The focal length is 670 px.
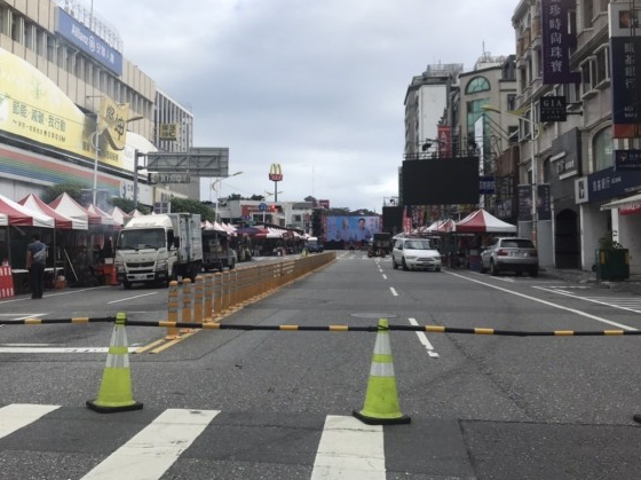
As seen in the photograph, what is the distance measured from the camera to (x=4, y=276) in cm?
2047

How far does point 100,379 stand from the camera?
779 centimetres

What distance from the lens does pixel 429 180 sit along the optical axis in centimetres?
4668

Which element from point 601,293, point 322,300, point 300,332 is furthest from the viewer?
point 601,293

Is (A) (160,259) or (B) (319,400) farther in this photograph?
(A) (160,259)

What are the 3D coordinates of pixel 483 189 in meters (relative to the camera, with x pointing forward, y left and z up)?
(48.87, -11.76, 3.68)

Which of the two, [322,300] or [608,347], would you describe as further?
[322,300]

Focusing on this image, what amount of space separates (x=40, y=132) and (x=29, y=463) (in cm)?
3744

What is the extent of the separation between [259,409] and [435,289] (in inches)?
667

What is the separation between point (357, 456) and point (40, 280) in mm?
17003

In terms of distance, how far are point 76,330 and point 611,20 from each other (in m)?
23.2

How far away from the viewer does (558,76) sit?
34.3m

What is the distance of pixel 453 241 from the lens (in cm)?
4665

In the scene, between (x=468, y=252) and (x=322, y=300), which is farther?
(x=468, y=252)

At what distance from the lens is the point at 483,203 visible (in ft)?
198

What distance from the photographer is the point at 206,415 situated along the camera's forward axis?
6229 millimetres

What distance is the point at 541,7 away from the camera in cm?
3519

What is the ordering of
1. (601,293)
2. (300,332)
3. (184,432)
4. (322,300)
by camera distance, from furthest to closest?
(601,293) → (322,300) → (300,332) → (184,432)

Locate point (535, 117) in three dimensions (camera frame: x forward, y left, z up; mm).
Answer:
(42807, -13591, 7802)

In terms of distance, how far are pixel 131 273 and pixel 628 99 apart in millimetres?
19553

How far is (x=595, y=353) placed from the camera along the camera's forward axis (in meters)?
9.95

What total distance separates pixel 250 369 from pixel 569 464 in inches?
172

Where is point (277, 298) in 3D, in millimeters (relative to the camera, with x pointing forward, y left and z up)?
(18972, 1224, -1638)
